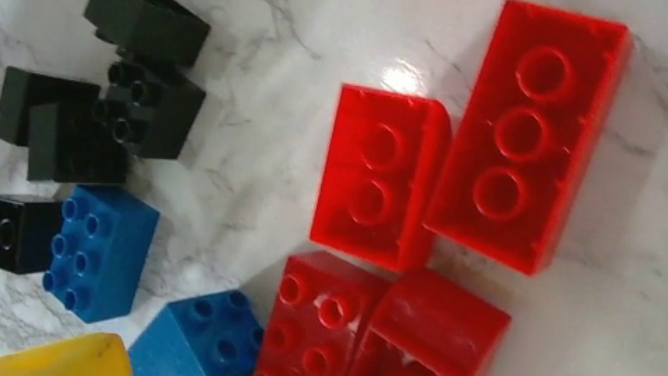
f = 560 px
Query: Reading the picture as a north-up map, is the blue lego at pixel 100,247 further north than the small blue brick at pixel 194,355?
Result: Yes
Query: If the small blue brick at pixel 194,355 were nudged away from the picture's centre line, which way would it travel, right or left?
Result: Left
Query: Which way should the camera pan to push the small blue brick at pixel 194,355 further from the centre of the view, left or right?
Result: Right
